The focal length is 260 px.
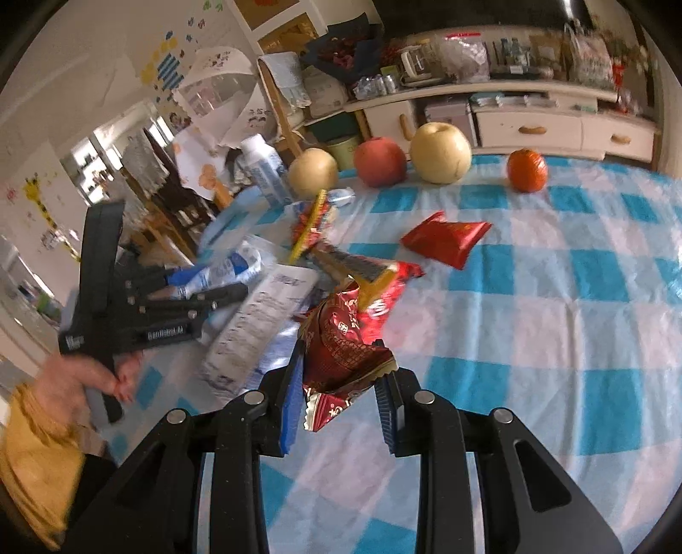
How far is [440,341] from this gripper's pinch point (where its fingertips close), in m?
0.079

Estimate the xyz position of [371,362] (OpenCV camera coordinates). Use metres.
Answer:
(0.011, 0.031, 0.097)

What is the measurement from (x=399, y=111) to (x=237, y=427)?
1.359m

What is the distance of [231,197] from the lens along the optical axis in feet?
4.575

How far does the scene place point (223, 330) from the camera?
9.10 inches

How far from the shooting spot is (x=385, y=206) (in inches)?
12.37

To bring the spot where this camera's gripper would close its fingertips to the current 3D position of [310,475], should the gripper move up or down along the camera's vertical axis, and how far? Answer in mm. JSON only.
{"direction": "down", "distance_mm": 89}

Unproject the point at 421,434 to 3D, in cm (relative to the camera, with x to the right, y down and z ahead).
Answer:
(2.3, 4.5, 6.6)

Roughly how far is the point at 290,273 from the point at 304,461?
156mm

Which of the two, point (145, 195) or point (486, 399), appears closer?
point (486, 399)

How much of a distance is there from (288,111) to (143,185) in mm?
963

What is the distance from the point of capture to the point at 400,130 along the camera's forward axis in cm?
114.2

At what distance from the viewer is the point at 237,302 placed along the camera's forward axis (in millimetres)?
221

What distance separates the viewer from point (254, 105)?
1044mm

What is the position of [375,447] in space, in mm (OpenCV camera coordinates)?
(20, 102, 138)

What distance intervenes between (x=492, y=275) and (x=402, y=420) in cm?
16.3

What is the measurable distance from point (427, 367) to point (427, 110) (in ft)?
4.042

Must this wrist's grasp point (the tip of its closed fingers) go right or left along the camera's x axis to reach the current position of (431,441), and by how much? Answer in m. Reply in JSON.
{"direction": "right", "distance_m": 0.022}

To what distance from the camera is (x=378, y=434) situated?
5.62 inches

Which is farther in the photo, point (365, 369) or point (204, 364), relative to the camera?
point (204, 364)

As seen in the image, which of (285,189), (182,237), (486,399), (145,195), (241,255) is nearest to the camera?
(486,399)

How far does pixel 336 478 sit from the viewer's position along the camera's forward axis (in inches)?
5.11

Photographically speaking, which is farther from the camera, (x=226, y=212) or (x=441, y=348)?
(x=226, y=212)

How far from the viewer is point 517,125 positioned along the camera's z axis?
33.18 inches

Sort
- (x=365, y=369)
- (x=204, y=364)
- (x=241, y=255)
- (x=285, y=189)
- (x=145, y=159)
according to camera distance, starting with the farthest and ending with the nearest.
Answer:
(x=145, y=159) → (x=285, y=189) → (x=241, y=255) → (x=204, y=364) → (x=365, y=369)

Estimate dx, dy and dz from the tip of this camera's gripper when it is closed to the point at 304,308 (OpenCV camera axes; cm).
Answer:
(-3.2, -1.5, 7.7)

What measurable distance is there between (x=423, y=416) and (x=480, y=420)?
0.067 feet
